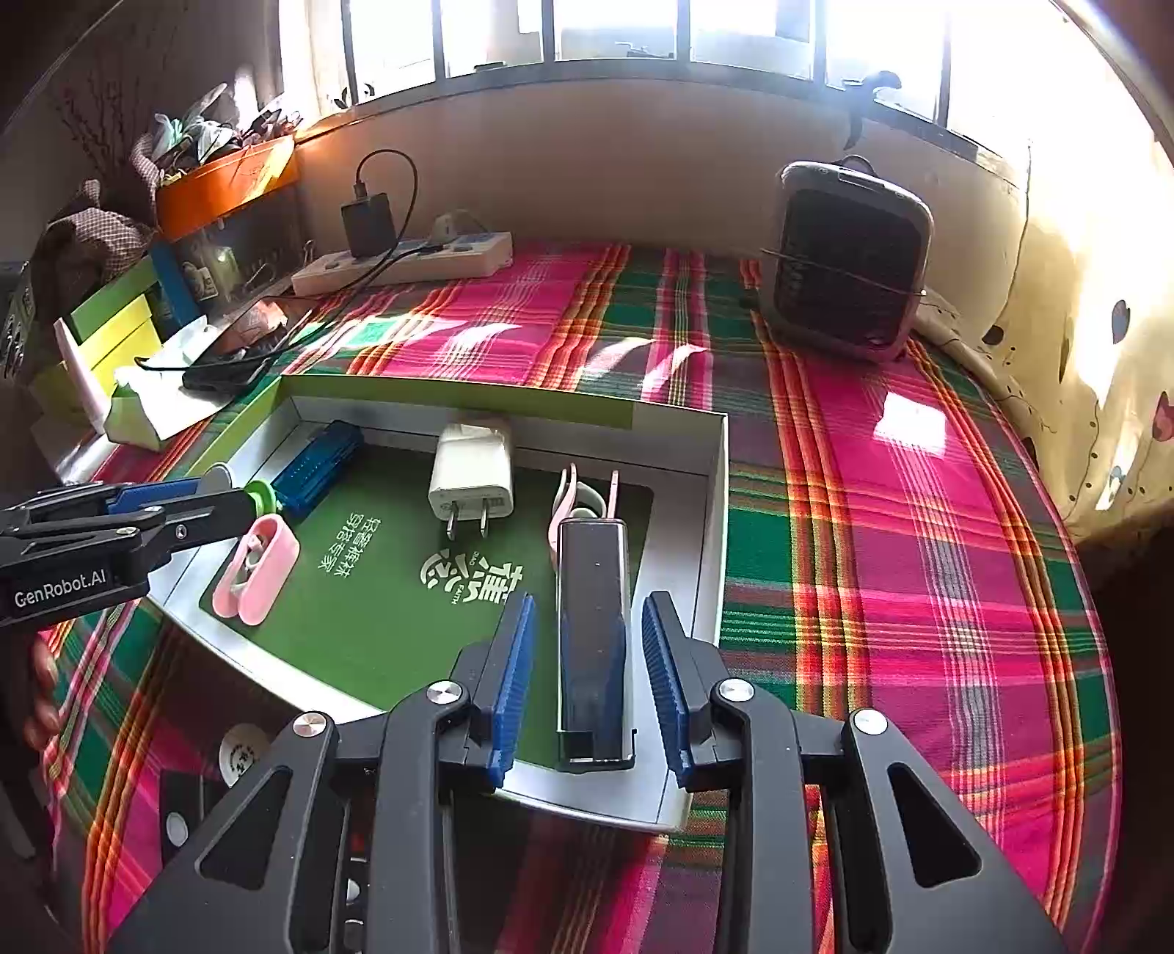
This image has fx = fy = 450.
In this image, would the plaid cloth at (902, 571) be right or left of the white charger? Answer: Right
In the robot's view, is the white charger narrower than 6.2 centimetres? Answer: Yes
